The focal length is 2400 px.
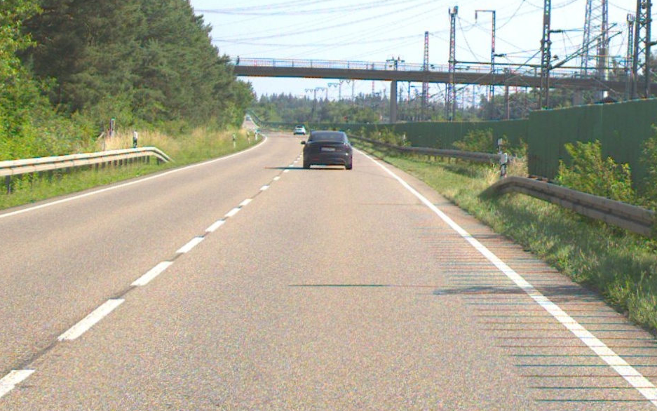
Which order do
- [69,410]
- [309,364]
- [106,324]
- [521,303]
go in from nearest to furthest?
[69,410] → [309,364] → [106,324] → [521,303]

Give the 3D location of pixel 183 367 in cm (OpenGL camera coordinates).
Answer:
(-92, -101, -1524)

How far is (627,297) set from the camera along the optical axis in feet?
70.4

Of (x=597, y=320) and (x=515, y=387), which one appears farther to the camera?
(x=597, y=320)

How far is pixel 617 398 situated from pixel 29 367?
3796 mm

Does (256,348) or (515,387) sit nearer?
(515,387)

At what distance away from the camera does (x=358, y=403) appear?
13.4 m

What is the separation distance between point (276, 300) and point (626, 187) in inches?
473

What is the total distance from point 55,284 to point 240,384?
907cm

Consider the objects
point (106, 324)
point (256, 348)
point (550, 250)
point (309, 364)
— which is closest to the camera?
point (309, 364)

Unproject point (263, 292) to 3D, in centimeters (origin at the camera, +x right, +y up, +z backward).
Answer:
(-60, -79, -2214)

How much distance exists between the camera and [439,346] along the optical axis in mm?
16796

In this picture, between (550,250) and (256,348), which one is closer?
(256,348)

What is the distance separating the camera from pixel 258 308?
20.1m

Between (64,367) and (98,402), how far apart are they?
1.94m

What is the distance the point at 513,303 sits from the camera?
20.7 m

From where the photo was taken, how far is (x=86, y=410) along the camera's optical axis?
12877 mm

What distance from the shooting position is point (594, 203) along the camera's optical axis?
33863mm

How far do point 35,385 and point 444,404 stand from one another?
96.9 inches

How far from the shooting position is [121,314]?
1919 cm

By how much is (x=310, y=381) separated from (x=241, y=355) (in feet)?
5.43

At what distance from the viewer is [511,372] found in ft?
49.7

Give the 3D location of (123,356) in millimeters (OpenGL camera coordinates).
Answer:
(-1344, -983, -15759)
